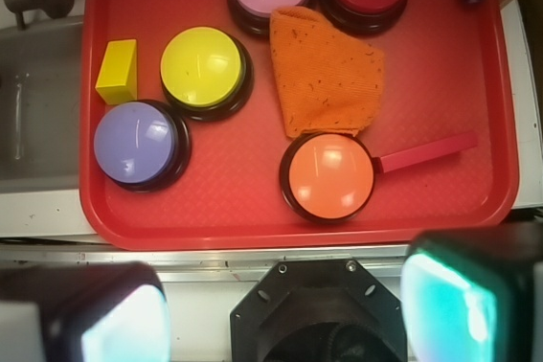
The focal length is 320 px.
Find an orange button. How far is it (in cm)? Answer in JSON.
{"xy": [328, 175], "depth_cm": 26.4}
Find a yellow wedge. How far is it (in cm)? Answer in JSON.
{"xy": [117, 72], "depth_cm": 28.2}
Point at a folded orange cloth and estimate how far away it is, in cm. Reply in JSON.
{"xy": [324, 74], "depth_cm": 26.9}
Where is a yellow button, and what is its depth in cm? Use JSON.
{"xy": [203, 67], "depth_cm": 26.5}
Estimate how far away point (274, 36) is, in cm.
26.4
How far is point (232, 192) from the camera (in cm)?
29.3
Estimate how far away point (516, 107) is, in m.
0.318
